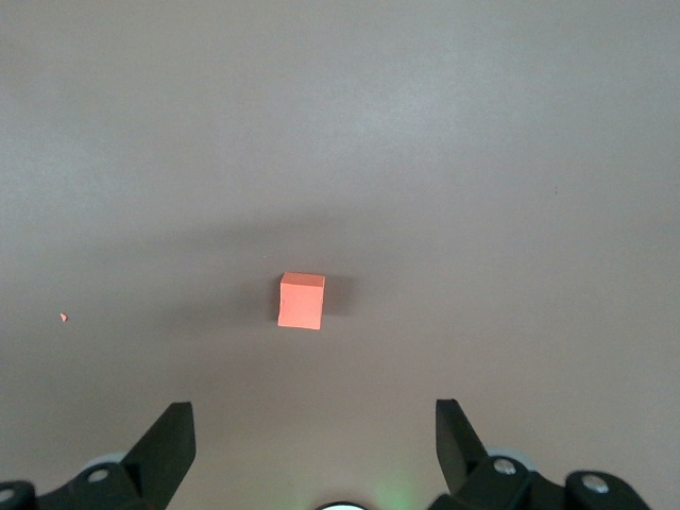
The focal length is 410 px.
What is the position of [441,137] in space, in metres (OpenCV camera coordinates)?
(0.137, -0.166, 0.570)

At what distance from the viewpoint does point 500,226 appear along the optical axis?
23.59 inches

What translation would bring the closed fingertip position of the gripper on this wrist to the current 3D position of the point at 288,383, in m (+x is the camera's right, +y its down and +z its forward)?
(-0.076, 0.143, 0.494)

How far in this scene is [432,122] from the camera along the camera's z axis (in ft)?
1.857

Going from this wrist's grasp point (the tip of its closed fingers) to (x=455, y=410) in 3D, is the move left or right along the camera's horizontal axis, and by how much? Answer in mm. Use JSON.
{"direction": "right", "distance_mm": 49}

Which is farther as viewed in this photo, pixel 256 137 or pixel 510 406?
pixel 510 406

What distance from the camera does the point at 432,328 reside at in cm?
63.6

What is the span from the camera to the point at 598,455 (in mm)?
688

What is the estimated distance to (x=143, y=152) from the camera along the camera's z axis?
0.575m

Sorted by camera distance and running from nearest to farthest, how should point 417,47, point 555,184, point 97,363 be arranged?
point 417,47, point 555,184, point 97,363

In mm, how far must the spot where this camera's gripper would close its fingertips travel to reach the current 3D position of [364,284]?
459

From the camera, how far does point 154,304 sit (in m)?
0.627

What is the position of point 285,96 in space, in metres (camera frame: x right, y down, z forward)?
(-0.078, -0.218, 0.558)

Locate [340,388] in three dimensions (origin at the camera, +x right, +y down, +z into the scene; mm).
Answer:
(-4, 212, 660)

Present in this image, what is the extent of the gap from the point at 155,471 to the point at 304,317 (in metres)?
0.452

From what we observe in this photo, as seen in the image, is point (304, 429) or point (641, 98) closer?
point (641, 98)

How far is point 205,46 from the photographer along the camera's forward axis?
1.783 ft

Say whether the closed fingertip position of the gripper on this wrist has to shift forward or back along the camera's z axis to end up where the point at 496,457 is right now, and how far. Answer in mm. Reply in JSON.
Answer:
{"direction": "back", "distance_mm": 56}

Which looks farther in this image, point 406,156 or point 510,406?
point 510,406

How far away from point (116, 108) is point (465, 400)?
680 millimetres

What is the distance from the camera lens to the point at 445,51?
0.544 metres

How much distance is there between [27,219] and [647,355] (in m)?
0.971

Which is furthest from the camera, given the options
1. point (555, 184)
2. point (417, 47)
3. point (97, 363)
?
point (97, 363)

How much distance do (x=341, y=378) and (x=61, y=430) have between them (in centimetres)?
47.6

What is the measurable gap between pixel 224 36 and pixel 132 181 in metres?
0.238

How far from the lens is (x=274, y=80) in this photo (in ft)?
1.815

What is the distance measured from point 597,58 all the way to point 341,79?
0.344 m
